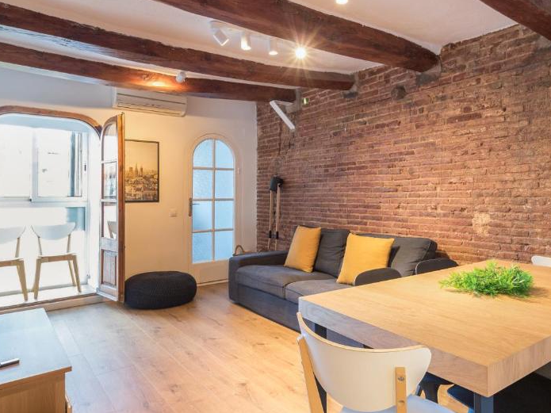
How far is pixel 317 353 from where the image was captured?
1297 millimetres

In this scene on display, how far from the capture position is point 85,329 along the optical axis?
4.24 m

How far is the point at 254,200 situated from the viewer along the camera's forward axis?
656 cm

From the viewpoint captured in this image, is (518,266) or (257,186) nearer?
(518,266)

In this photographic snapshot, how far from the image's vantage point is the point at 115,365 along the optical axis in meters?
3.32

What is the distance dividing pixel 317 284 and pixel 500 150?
81.0 inches

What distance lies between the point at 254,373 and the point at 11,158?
522 centimetres

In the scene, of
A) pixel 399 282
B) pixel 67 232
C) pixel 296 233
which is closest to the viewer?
pixel 399 282

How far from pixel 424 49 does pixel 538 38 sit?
3.17 feet

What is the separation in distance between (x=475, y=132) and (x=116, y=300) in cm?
421

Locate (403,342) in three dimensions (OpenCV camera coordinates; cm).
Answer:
(43, 45, 132)

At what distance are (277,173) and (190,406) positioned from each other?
153 inches

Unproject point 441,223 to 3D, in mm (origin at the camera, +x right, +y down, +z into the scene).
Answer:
(1610, 168, 3786)

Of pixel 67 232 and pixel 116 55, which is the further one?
pixel 67 232

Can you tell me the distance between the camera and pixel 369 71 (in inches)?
179

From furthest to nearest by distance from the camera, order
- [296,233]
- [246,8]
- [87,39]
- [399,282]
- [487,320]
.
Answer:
[296,233]
[87,39]
[246,8]
[399,282]
[487,320]

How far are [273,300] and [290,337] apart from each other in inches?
20.0

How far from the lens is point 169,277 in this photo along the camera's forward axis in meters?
5.00

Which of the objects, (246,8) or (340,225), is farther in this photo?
(340,225)

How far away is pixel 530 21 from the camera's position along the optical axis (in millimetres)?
2651

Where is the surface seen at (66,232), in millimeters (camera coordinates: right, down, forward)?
(-2909, 365, 5942)

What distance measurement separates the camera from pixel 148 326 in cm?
427

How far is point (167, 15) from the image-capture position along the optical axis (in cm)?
320
